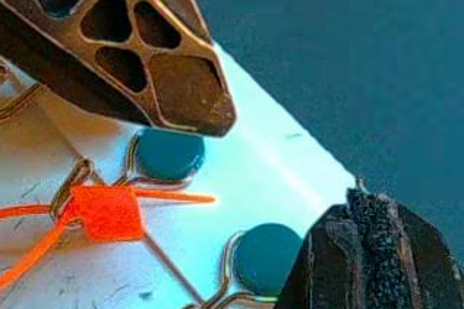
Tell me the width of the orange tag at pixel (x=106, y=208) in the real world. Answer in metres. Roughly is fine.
I'd put it at 0.02 metres.
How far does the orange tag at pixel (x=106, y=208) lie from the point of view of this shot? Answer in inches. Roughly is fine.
Estimated at 7 inches.
